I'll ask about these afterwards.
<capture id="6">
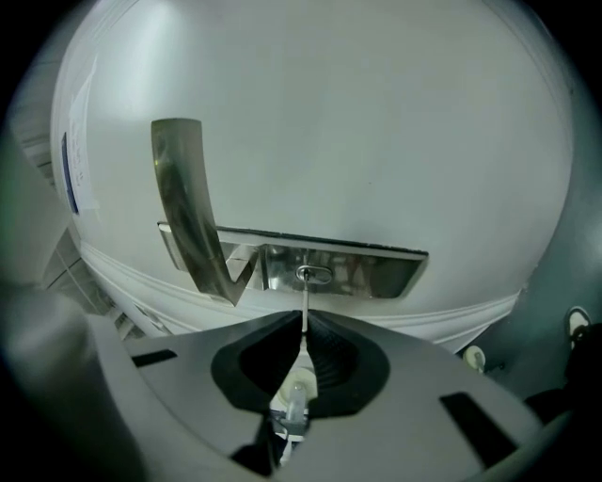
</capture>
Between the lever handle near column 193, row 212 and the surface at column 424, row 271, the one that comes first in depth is the lever handle near column 193, row 212.
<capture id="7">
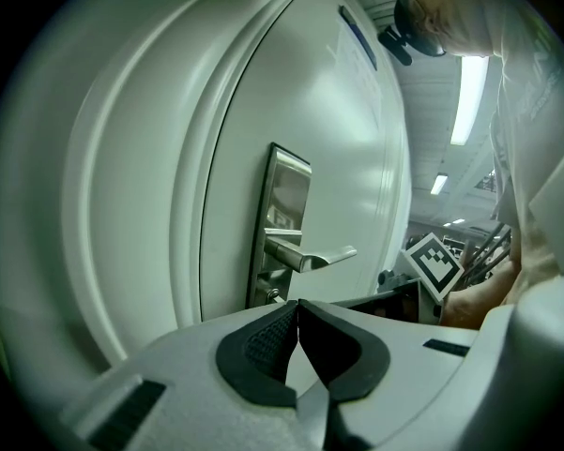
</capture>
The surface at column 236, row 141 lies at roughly 0.129 metres from the camera.
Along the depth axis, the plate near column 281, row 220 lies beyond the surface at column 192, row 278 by 0.052 metres.
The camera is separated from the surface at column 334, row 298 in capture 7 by 0.387 metres.
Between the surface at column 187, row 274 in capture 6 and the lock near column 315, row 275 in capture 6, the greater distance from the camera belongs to the surface at column 187, row 274 in capture 6.
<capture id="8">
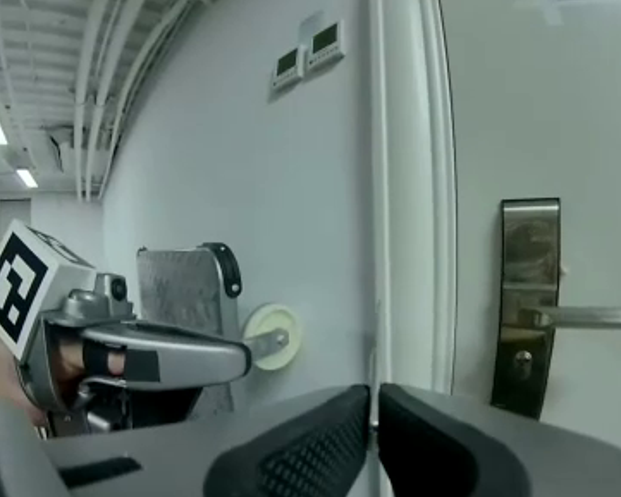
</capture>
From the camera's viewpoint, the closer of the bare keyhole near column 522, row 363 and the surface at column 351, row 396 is the surface at column 351, row 396.
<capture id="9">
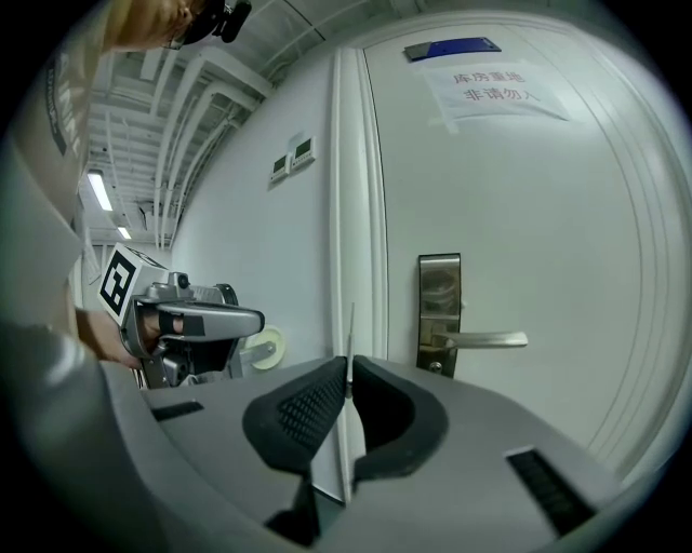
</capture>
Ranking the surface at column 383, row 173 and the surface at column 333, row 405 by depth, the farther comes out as the surface at column 383, row 173.
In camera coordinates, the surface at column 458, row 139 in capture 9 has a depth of 0.222 metres.
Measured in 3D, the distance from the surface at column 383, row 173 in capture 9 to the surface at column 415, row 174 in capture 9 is 0.069 metres.
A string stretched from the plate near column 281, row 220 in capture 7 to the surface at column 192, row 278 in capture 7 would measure 0.118 metres.
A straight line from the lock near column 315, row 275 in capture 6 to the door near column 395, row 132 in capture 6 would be 0.145 metres long.
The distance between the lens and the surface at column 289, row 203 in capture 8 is 0.529 metres.
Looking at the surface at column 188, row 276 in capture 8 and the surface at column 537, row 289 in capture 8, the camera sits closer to the surface at column 537, row 289 in capture 8.
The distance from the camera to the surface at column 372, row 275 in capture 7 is 0.678 metres.
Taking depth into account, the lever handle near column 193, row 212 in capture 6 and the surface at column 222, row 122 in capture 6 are 0.085 metres apart.
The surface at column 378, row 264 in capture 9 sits 0.307 metres from the camera.
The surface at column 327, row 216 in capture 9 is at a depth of 0.370 metres.
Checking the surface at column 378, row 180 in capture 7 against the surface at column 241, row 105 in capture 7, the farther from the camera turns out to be the surface at column 378, row 180 in capture 7.
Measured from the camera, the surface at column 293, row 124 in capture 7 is 0.168 metres away.
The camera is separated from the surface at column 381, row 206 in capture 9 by 0.306 metres.
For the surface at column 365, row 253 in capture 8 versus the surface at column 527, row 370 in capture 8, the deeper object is the surface at column 365, row 253 in capture 8.
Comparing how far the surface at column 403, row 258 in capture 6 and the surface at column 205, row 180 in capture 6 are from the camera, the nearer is the surface at column 205, row 180 in capture 6.
